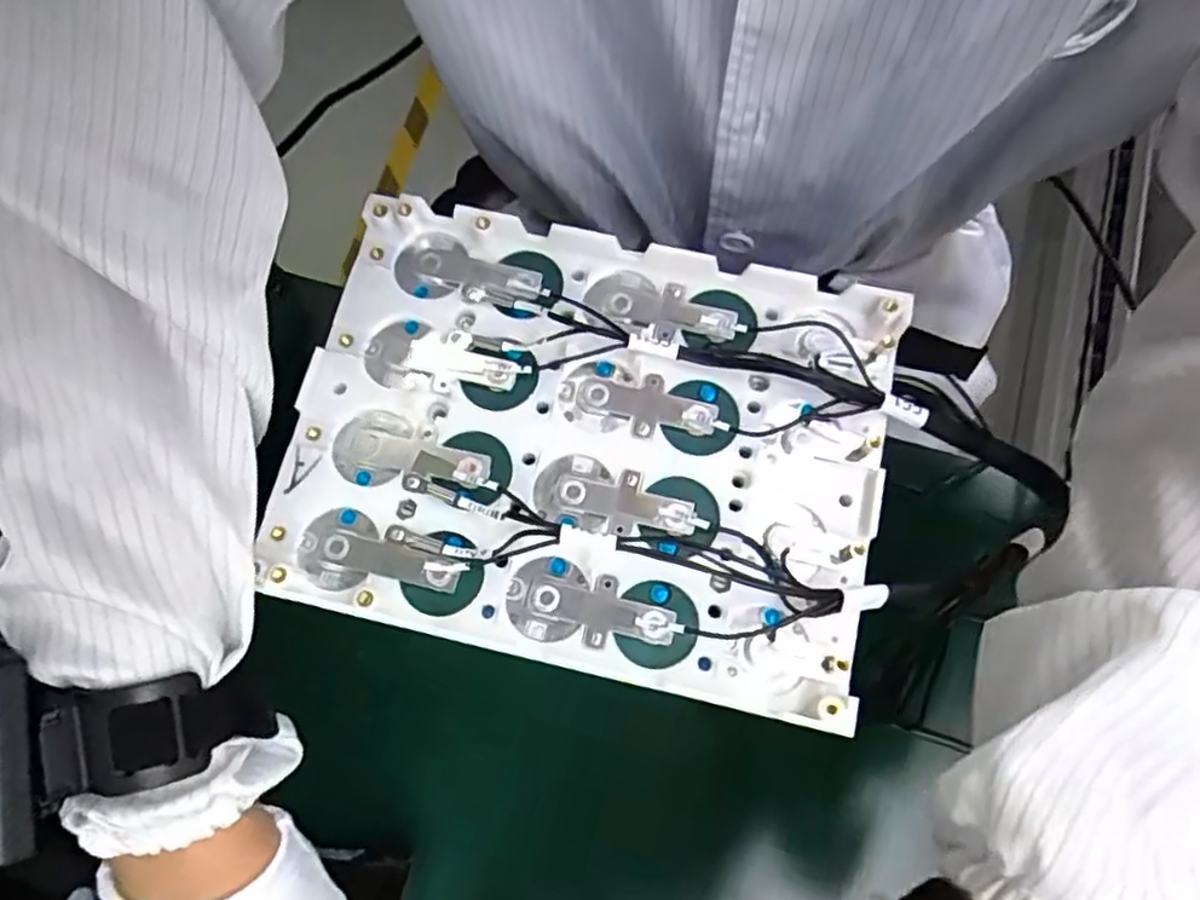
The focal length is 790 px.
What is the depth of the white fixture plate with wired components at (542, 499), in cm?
31.5
